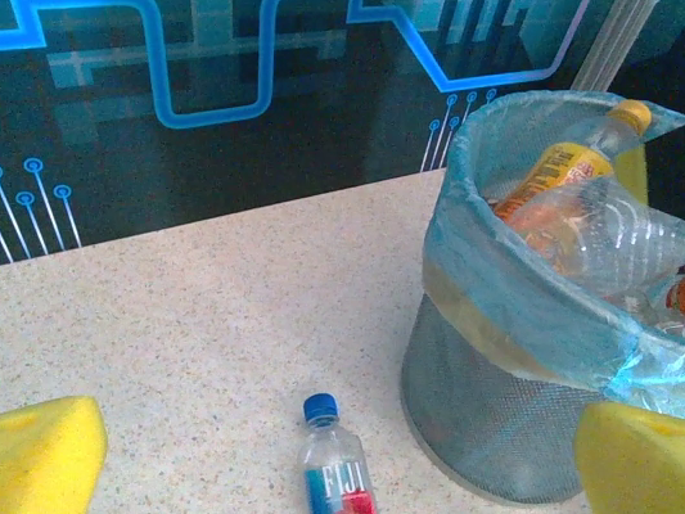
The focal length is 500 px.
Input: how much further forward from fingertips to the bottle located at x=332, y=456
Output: 22.3 centimeters
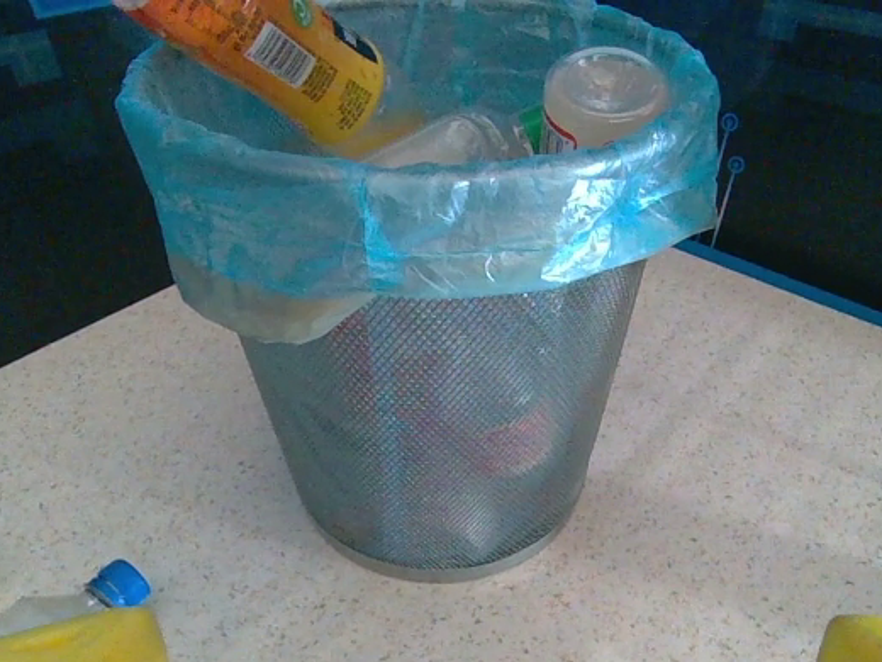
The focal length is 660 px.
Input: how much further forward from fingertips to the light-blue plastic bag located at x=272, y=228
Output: 16.5 centimeters
